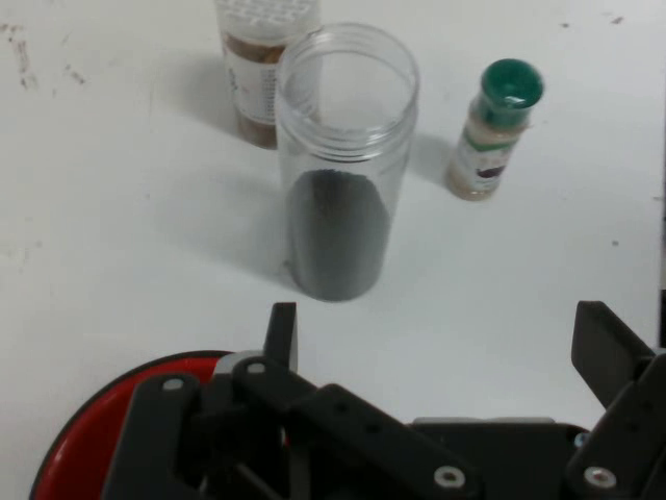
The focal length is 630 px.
pixel <309, 171> distance from viewpoint	11 inches
pixel <180, 114> to pixel <556, 435> dist	16 inches
deeper of pixel <578, 47> and pixel <329, 78>	pixel <578, 47>
